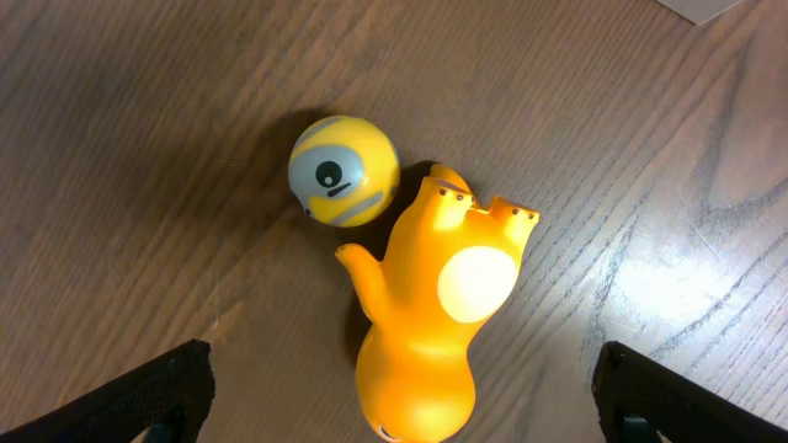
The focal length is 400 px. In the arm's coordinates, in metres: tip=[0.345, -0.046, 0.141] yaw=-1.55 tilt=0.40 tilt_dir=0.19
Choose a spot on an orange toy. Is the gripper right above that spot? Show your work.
Orange toy: at (438, 284)
Going straight down, the gripper lands at: (408, 284)
Error right in the image ~ 0.014 m
Error up in the image ~ 0.002 m
Image right, in the arm's axes = (cos(yaw), sin(yaw)) = (cos(-1.55), sin(-1.55)) = (0.021, -1.000)
Image up, in the arm's axes = (-sin(yaw), cos(yaw)) = (1.000, 0.021)
Move = error right * image right + error up * image up = 0.014 * (0.021, -1.000) + 0.002 * (1.000, 0.021) = (0.002, -0.014) m
Target = tip + move = (0.345, -0.046) + (0.002, -0.014) = (0.347, -0.060) m
Distance to move = sqrt(0.002**2 + (-0.014)**2) = 0.014 m
Lined up (within 0.02 m)? 0.014 < 0.02, so yes
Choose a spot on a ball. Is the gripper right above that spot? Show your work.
Ball: at (342, 170)
Going straight down, the gripper lands at: (408, 284)
Error right in the image ~ -0.032 m
Error up in the image ~ 0.053 m
Image right, in the arm's axes = (cos(yaw), sin(yaw)) = (cos(-1.55), sin(-1.55)) = (0.021, -1.000)
Image up, in the arm's axes = (-sin(yaw), cos(yaw)) = (1.000, 0.021)
Move = error right * image right + error up * image up = -0.032 * (0.021, -1.000) + 0.053 * (1.000, 0.021) = (0.052, 0.033) m
Target = tip + move = (0.345, -0.046) + (0.052, 0.033) = (0.397, -0.013) m
Distance to move = sqrt(0.052**2 + 0.033**2) = 0.062 m
Lined up (within 0.02 m)? 0.062 >= 0.02, so no
